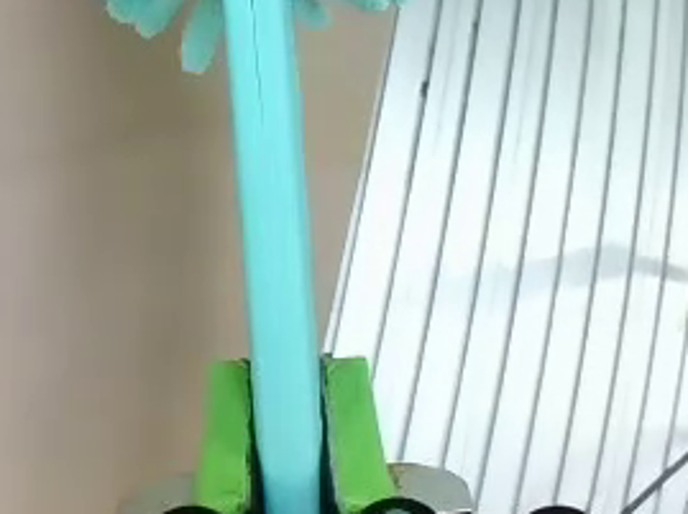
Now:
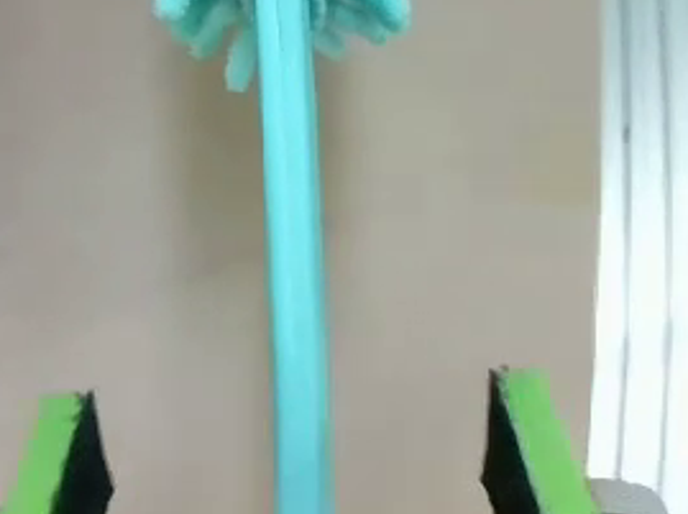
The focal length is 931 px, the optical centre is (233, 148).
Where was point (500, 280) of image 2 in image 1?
hidden
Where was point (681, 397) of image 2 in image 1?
[439, 355]
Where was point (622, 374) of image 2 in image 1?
[382, 324]
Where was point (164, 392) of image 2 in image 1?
out of view
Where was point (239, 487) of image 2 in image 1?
out of view
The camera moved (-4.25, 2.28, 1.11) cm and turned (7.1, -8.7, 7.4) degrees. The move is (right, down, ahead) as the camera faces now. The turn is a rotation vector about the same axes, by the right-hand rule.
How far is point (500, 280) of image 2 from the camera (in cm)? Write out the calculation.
Same point in image 1: hidden, so can't triangulate
Depth ≈ 40.4 cm
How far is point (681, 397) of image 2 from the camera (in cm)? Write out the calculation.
Same point in image 1: (439, 355)
Lens distortion: too large to triangulate
Depth ≈ 52.2 cm
